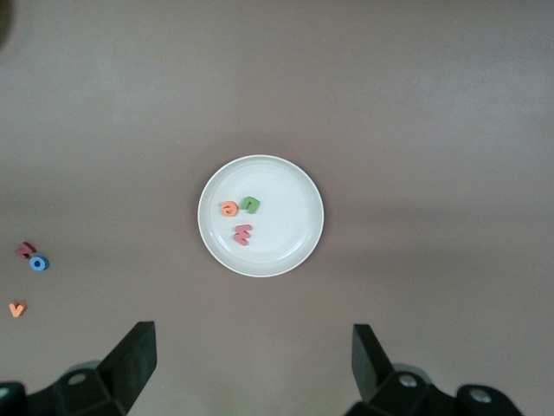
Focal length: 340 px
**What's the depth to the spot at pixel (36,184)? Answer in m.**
The camera is 0.537 meters from the spot at pixel (36,184).

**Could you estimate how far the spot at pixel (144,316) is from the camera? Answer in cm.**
It's roughly 59.1 centimeters from the lens.

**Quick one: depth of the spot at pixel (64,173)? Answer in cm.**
The camera is 53.4 centimeters from the spot at pixel (64,173).

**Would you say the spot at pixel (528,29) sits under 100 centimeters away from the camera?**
Yes

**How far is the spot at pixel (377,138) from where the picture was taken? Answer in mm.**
It's roughly 527 millimeters from the lens.

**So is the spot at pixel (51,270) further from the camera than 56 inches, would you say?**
No

